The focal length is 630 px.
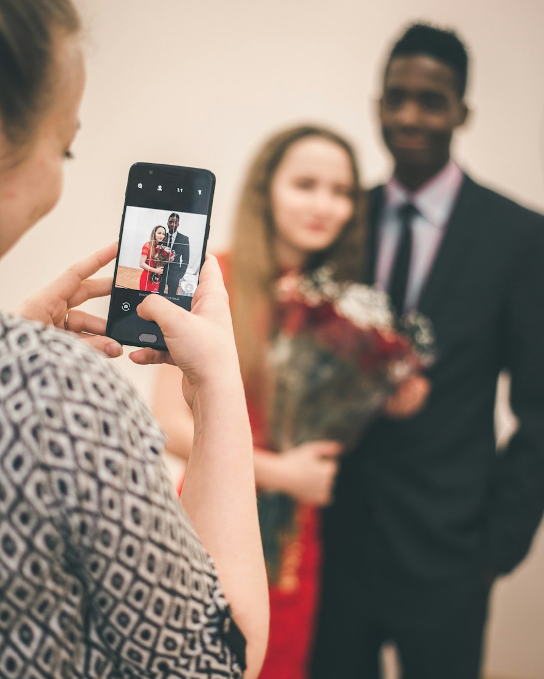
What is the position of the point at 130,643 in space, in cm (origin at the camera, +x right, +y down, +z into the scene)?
(-9, 20, 42)

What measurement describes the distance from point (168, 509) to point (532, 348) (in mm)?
1202

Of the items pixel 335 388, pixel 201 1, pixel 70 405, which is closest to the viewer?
pixel 70 405

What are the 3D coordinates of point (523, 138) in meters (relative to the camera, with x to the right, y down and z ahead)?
(0.80, -0.64, 2.02)

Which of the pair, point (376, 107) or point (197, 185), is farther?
point (376, 107)

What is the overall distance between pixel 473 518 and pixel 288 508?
42 centimetres

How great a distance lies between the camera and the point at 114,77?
6.87 feet

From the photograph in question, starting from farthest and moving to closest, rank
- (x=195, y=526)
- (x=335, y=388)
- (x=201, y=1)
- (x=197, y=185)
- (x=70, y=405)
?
1. (x=201, y=1)
2. (x=335, y=388)
3. (x=197, y=185)
4. (x=195, y=526)
5. (x=70, y=405)

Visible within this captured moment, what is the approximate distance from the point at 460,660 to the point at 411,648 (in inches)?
4.5

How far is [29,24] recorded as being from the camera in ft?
1.33

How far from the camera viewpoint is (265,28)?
6.73 ft

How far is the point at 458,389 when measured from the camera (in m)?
1.44

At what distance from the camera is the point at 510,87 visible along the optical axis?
78.7 inches

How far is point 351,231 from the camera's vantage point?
153 cm

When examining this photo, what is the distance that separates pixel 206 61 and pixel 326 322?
3.91 feet

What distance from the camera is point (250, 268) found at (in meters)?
1.50

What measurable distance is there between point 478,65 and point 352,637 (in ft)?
5.57

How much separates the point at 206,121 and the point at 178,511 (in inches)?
74.7

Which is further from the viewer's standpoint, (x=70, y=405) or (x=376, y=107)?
(x=376, y=107)

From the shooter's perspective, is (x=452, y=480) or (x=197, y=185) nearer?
(x=197, y=185)

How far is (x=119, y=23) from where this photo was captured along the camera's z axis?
2059 millimetres

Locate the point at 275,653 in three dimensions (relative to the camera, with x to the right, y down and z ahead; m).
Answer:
(0.01, 0.75, 1.52)

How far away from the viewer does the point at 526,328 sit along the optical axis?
4.65 feet
